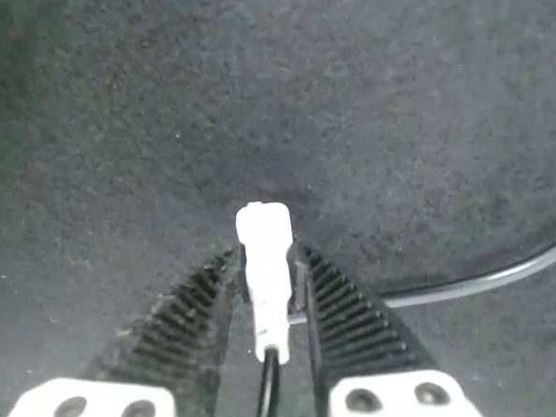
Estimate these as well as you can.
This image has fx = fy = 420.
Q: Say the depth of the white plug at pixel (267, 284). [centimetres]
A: 12.1
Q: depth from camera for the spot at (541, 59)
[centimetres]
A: 9.8
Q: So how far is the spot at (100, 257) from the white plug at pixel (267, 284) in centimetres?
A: 6.2
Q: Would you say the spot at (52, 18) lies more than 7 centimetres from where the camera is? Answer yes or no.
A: yes
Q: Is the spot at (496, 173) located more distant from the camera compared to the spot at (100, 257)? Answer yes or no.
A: no
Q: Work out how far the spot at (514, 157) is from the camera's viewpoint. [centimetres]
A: 11.2
